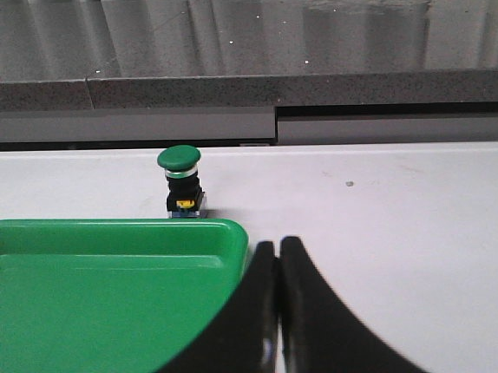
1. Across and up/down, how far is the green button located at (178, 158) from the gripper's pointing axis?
The in-plane displacement from the gripper axis to the green button located at (178, 158) amounts to 9.0 cm to the left and 6.4 cm down.
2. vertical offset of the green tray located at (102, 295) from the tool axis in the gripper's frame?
The gripper's vertical error to the green tray located at (102, 295), expressed in its own frame, is 15.3 cm down.
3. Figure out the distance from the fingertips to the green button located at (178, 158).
The straight-line distance between the gripper tips and the green button located at (178, 158) is 27.6 cm.
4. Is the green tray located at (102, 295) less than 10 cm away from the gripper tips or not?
No.
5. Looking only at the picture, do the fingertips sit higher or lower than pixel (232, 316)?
The fingertips are higher in the picture.
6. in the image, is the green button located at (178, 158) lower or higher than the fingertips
The green button located at (178, 158) is higher in the image.
